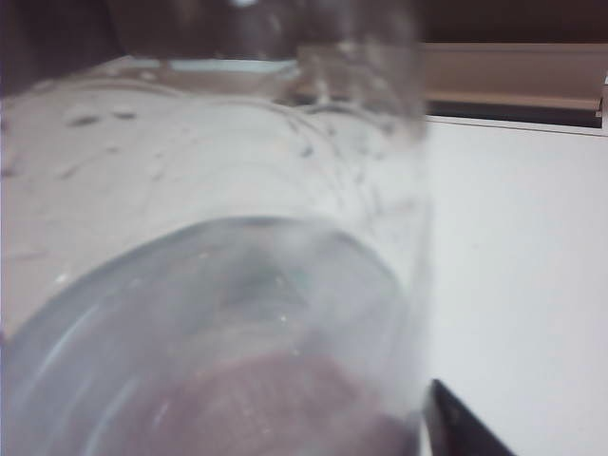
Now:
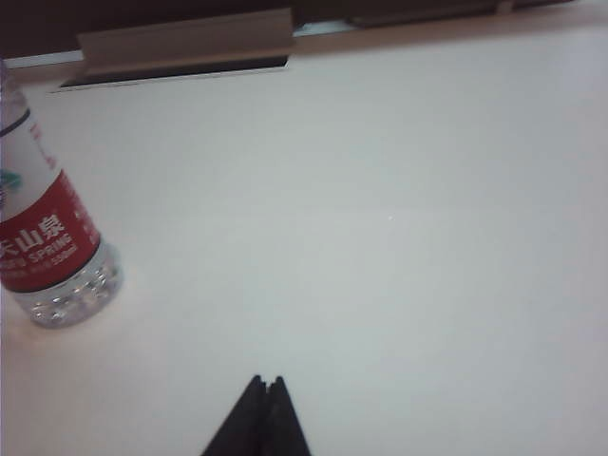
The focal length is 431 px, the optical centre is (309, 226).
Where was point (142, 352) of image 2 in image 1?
out of view
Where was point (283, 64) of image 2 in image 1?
[598, 125]
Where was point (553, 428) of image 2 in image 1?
out of view
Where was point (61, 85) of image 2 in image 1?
[275, 100]
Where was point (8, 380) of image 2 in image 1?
out of view
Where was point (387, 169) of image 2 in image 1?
out of view
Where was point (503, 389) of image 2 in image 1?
out of view
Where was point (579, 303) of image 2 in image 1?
out of view
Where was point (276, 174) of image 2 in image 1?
out of view
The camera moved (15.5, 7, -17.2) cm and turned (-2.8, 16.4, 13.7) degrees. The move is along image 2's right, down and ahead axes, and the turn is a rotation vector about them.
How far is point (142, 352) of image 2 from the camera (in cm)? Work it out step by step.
Match in image 1: out of view, so can't triangulate
Estimated depth ~ 25.7 cm
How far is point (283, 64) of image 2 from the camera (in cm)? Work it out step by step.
Match in image 1: (598, 125)
Lens distortion: small
With the camera's turn undone = (598, 125) rotated by (2.8, -16.4, -13.7) degrees = (419, 71)
Parallax in x = 419 - 283 = 136 px
Pixels from centre = 419 - 309 = 110 px
Depth = (focal length * move right - pixels from centre * move ahead) / parallax = (431 * 15.5 - 110 * (-17.2)) / 136 = (6680.5 - (-1892)) / 136 = 8572.5 / 136 = 63.0 cm
